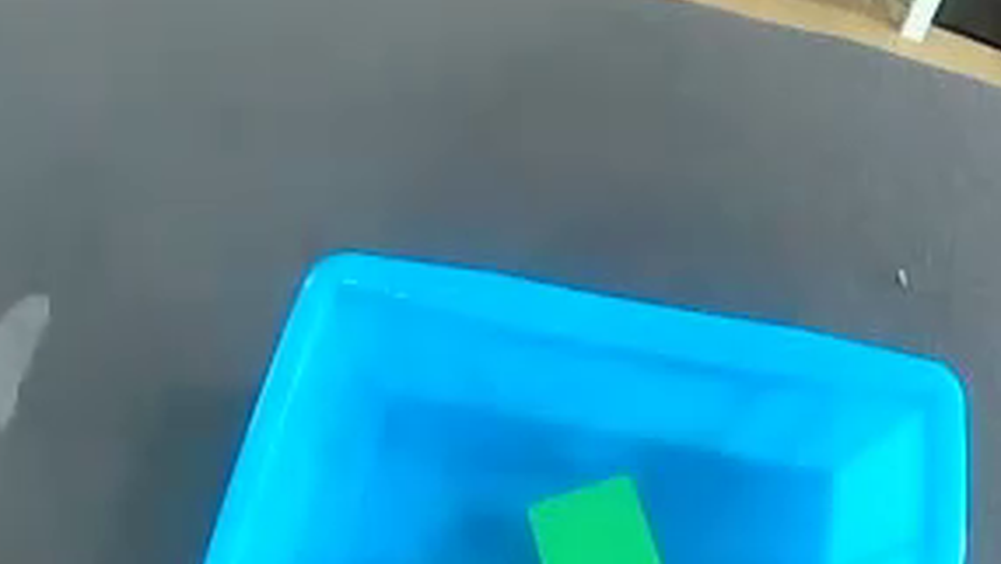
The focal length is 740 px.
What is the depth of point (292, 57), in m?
0.309
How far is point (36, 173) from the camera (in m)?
0.289
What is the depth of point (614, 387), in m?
0.198
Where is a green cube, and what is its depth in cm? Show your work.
Location: (596, 548)
Edge pixels: (543, 561), (645, 527)
Apparent size = √((645 - 543)² + (561 - 527)²) = 108 px
True size ≈ 2.8 cm
Depth = focal length · true size / apparent size = 740 · 2.8 / 108 = 19.2 cm
